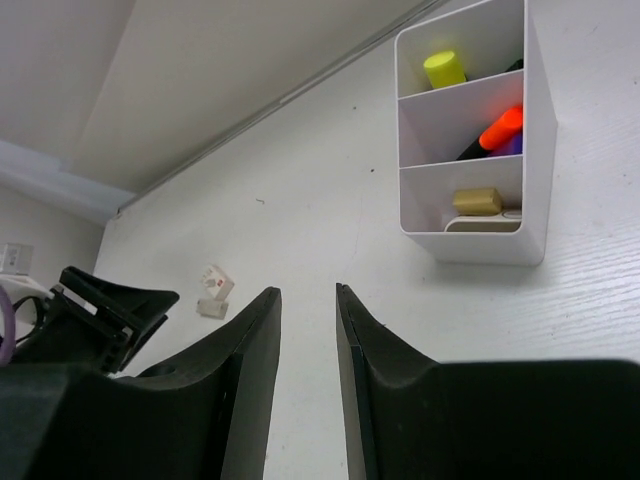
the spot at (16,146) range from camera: 31 in
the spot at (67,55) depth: 23 in
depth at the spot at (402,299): 15 in
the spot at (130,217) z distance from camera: 33 in
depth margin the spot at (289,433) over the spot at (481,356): 3 in
